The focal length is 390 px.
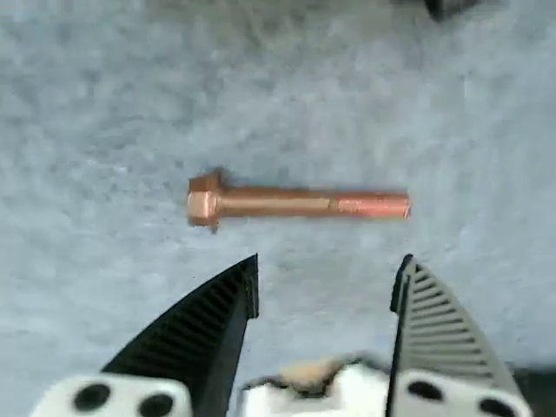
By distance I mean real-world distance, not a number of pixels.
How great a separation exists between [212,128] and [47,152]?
0.051m

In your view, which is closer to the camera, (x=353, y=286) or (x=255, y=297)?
(x=255, y=297)

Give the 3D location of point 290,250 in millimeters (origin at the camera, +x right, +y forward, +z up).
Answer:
(5, 153, -17)

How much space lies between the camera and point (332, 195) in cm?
13.3

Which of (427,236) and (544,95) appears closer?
(544,95)

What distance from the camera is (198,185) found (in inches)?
4.87

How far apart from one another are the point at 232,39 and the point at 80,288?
12.4 centimetres

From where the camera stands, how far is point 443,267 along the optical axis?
16.2 cm

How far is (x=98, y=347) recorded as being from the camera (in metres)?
0.196

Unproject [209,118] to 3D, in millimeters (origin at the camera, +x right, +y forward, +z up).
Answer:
(-20, 114, 26)

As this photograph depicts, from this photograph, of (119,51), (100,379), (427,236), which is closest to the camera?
(100,379)

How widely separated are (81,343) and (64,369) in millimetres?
32

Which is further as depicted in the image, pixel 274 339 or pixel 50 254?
pixel 274 339

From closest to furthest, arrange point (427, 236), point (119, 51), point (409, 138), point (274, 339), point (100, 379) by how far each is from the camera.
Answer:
point (100, 379) → point (119, 51) → point (409, 138) → point (427, 236) → point (274, 339)

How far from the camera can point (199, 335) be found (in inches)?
3.64

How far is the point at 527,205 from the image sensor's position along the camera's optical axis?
14.1 cm

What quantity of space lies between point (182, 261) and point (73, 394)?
8.7cm

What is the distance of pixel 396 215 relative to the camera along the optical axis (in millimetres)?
137

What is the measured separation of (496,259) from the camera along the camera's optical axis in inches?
6.30

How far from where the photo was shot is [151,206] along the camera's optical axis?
0.446 feet

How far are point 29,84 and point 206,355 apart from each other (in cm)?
8.5

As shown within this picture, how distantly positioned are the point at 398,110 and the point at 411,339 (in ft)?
0.209

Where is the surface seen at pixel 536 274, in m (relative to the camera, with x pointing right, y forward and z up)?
(0.110, 0.167, -0.028)
